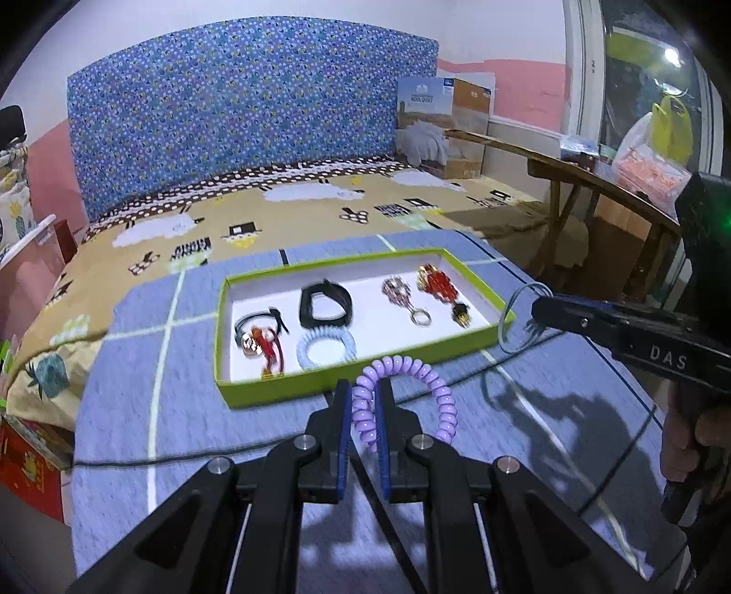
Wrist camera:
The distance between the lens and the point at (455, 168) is 116.3 cm.
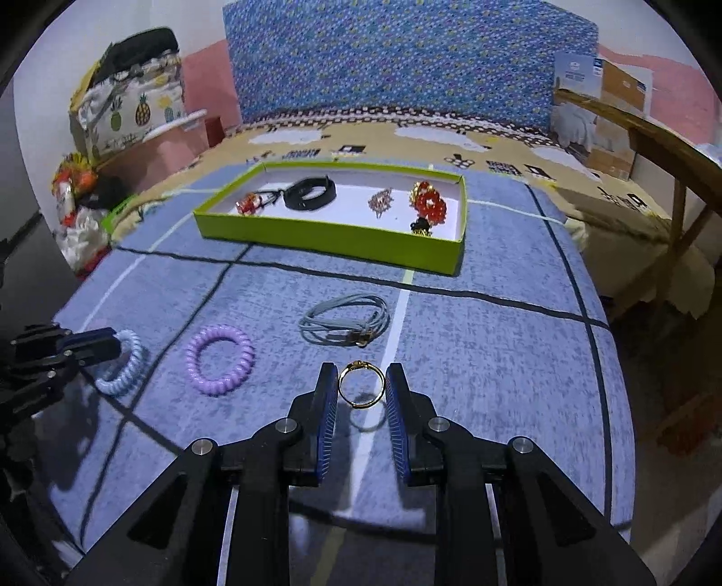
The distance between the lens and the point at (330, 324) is 18.1 cm.
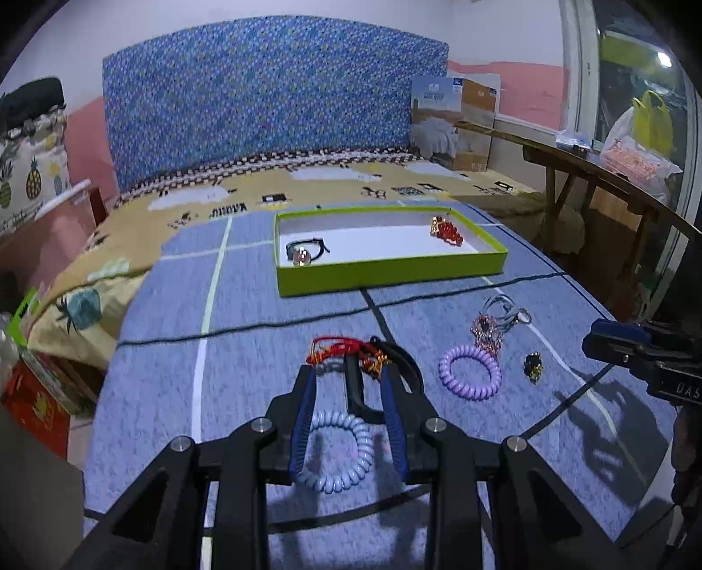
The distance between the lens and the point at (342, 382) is 18.6 cm.
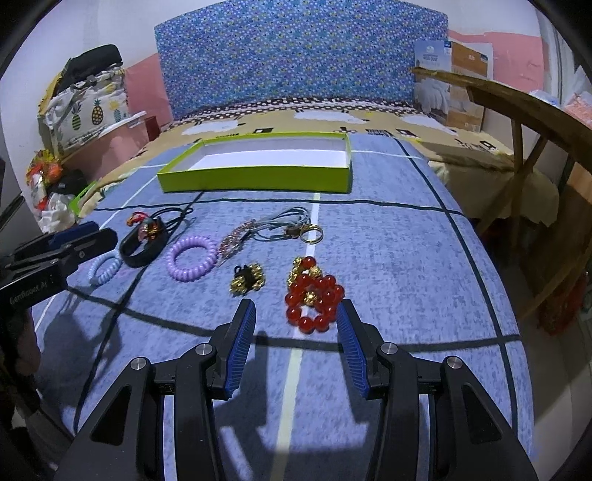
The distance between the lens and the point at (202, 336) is 13.9 cm.
